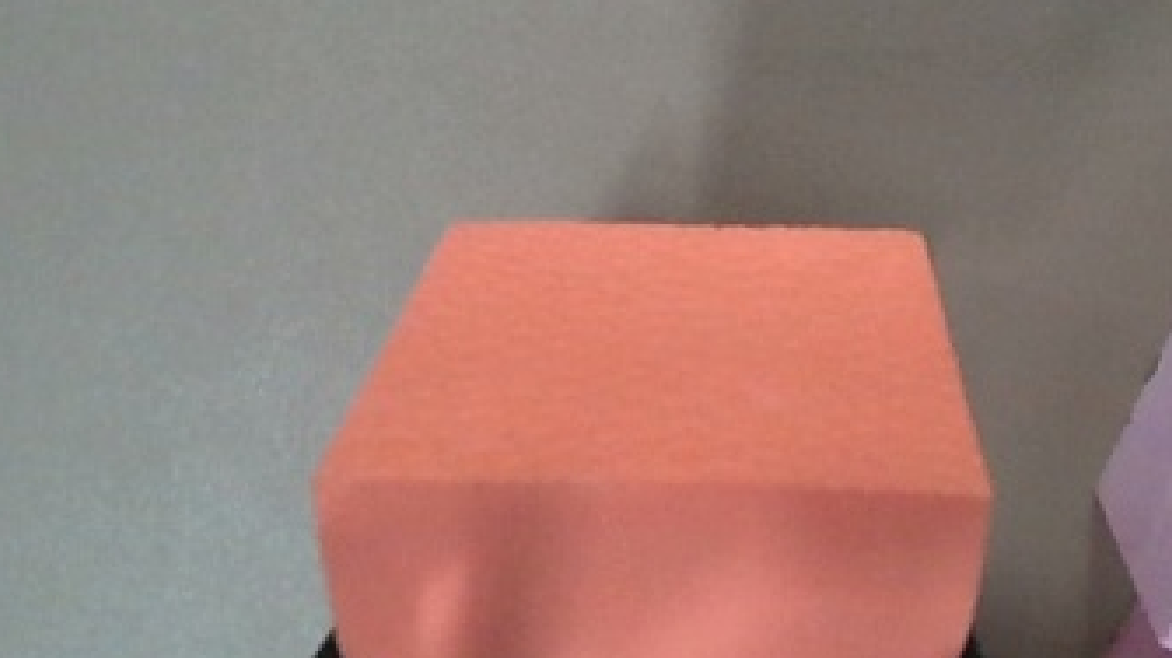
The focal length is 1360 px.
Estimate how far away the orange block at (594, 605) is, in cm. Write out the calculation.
Physical size: about 5.8 cm
Endpoints: (334, 605), (974, 605)
Size in pixels = 974 - 334 = 640 px
Depth = focal length * physical size / size in pixels = 1360 * 5.8 / 640 = 12.3 cm
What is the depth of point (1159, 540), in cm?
23.1
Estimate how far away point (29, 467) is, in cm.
26.8
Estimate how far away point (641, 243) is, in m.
0.161
